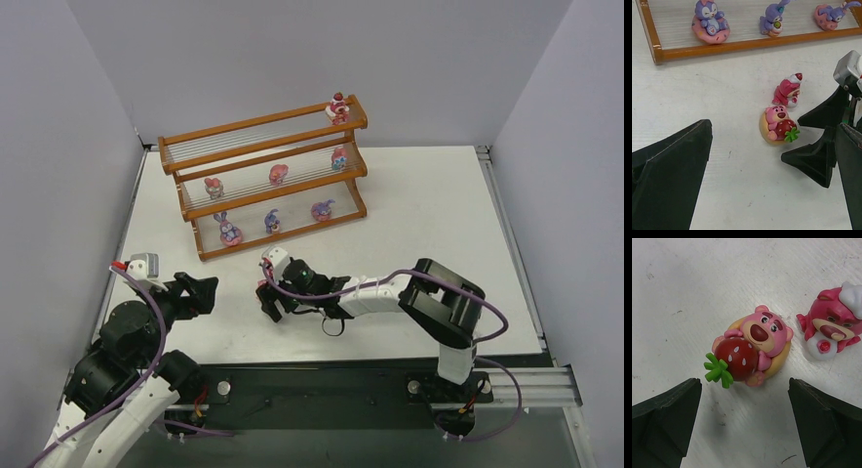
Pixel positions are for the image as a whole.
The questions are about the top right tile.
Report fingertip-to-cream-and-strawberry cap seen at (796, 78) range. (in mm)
248 mm
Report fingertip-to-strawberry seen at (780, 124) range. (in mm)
221 mm
